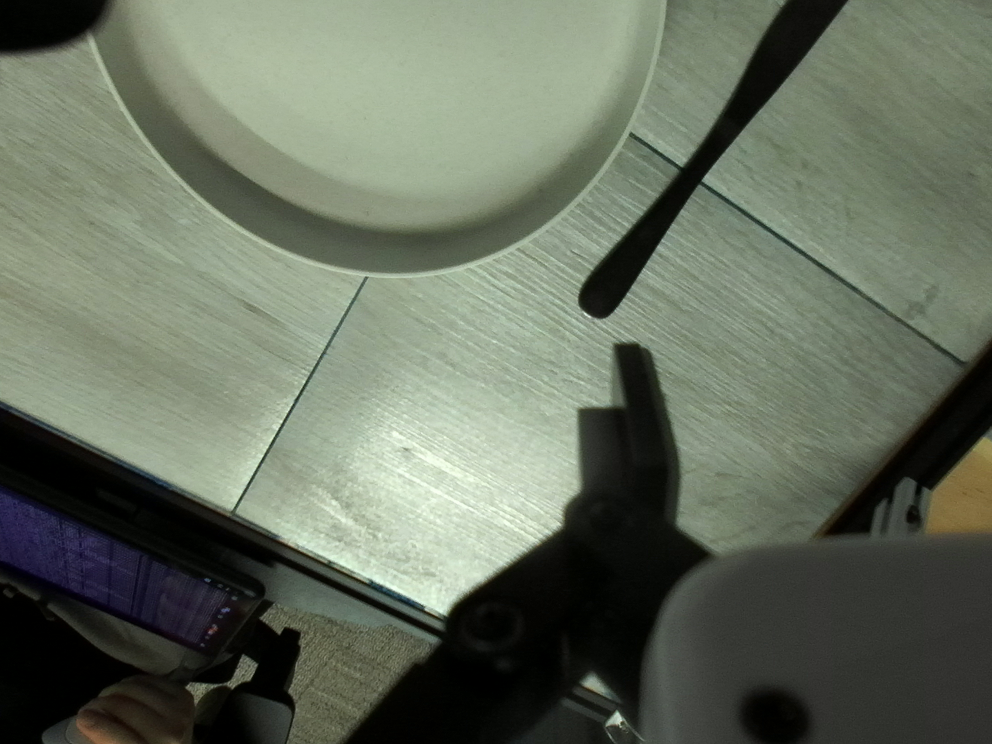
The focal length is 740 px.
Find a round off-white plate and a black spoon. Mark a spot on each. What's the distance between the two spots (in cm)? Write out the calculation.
Round off-white plate: pixel (392, 130), depth ≈ 36.3 cm
Black spoon: pixel (773, 71), depth ≈ 35.6 cm
Difference across the image ≈ 18.6 cm
Depth difference = 36.3 - 35.6 = 0.7 cm
Total distance = sqrt(difference across the image^2 + depth difference^2) = sqrt(18.6^2 + 0.7^2) = 18.6 cm
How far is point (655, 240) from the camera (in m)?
0.386
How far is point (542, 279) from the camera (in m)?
0.396
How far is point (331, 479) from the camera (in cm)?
44.0
